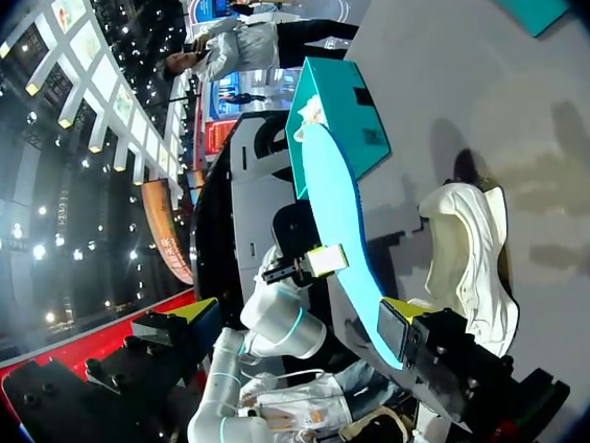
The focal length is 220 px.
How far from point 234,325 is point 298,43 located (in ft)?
9.648

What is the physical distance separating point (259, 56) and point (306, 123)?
3.187 feet

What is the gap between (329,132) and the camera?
18.0cm

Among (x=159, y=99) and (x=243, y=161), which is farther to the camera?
(x=159, y=99)

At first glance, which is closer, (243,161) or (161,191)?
(243,161)

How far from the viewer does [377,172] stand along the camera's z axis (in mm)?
510

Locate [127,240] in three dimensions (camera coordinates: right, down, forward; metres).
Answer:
(-4.614, 0.523, 4.830)

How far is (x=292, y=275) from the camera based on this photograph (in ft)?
0.907

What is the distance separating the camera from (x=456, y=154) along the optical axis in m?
0.268

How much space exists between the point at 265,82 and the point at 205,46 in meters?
5.237

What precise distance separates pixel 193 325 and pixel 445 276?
0.292 meters

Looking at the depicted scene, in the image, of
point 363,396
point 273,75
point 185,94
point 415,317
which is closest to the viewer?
point 415,317

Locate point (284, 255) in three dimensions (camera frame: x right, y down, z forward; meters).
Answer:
(-0.014, 0.045, 0.296)

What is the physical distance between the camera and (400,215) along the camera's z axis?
44.4 centimetres

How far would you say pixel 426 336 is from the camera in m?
0.061

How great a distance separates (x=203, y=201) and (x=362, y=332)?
2.416 m

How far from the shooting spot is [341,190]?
0.587ft

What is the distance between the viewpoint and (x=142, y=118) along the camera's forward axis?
5268 millimetres

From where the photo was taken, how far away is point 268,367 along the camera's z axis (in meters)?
2.312

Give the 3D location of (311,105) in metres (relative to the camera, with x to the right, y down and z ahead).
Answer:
(0.047, -0.339, 0.582)

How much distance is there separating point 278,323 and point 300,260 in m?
0.193

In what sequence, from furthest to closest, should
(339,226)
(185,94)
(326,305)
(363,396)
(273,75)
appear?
(185,94) → (273,75) → (326,305) → (363,396) → (339,226)
